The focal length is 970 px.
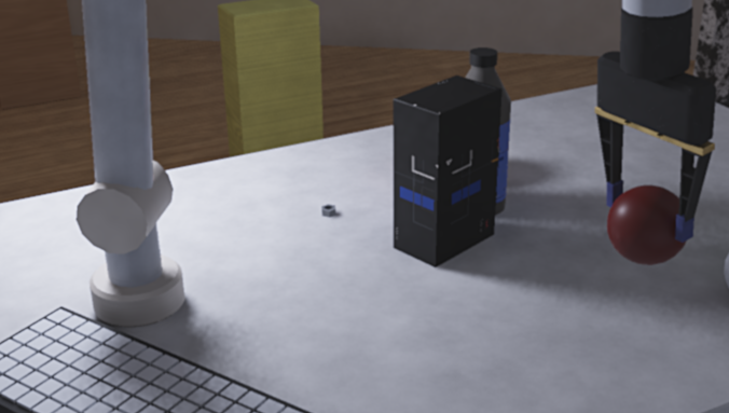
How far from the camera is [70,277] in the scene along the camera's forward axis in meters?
1.00

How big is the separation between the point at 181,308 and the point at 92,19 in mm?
293

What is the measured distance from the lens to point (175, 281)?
36.40 inches

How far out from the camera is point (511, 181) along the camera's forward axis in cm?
118.4

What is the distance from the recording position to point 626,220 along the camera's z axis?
80.7cm

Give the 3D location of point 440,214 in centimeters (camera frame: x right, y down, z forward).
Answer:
(7.7, 0.8, 97.9)

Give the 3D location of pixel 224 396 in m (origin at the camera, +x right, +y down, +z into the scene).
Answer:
(-0.114, 0.154, 0.797)

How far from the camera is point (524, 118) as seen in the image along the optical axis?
136.6 cm

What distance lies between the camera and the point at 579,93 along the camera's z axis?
1451mm

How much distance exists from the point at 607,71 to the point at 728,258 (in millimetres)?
261

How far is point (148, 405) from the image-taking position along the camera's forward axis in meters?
0.79

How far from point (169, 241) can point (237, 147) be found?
3.891 ft

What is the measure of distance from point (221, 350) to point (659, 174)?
0.61 meters

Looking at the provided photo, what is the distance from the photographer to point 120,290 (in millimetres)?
908

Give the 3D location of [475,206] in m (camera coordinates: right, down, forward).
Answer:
(0.116, 0.000, 1.020)

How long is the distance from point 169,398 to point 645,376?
402 mm

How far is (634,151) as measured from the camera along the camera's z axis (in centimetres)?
126.0
